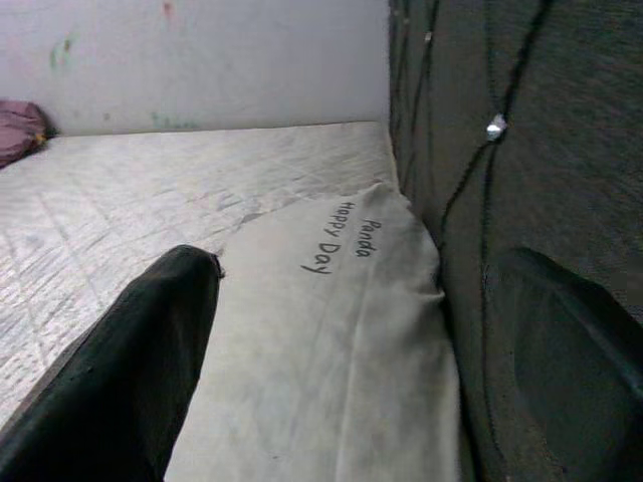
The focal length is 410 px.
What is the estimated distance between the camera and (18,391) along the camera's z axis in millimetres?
553

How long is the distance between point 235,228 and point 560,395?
32.68 inches

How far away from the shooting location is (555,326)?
76mm

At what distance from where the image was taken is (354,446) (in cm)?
28.2

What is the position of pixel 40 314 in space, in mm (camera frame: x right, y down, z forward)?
(-466, 131, 684)

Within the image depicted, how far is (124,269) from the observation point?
30.62 inches

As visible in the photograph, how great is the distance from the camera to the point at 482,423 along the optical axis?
0.973ft

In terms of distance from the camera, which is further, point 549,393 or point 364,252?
point 364,252

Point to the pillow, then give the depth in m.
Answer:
[322, 341], 0.351 m

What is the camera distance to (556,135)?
194 mm

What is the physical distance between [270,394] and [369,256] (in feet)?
0.633

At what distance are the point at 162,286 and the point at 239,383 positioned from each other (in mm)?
279

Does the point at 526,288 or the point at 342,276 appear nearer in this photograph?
the point at 526,288

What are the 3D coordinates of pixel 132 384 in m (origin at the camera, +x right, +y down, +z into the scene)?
(-0.028, 0.022, 0.061)

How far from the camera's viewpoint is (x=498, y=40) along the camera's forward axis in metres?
0.267

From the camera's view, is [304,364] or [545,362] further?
[304,364]

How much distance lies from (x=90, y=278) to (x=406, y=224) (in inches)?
23.12

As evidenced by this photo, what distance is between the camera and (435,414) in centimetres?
31.8
